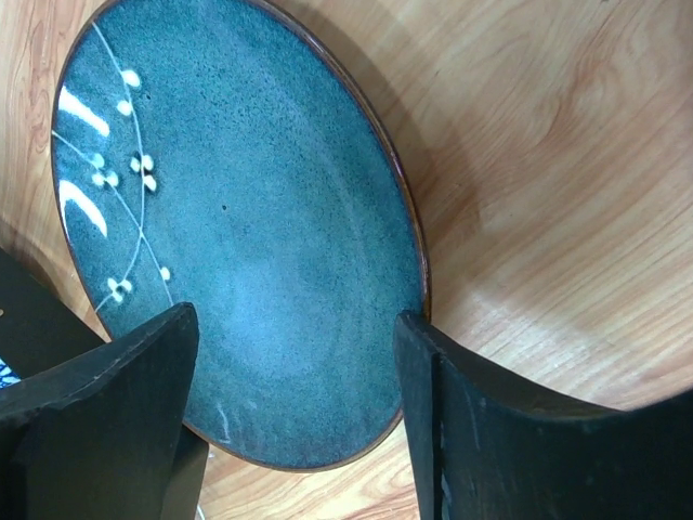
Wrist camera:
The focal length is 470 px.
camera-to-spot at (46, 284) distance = 13.5 inches
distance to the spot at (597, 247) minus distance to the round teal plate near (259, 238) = -2.2 inches
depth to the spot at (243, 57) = 6.3 inches
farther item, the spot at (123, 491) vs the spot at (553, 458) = the spot at (123, 491)
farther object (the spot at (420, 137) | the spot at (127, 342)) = the spot at (420, 137)
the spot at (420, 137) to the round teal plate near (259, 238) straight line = 3.2 inches
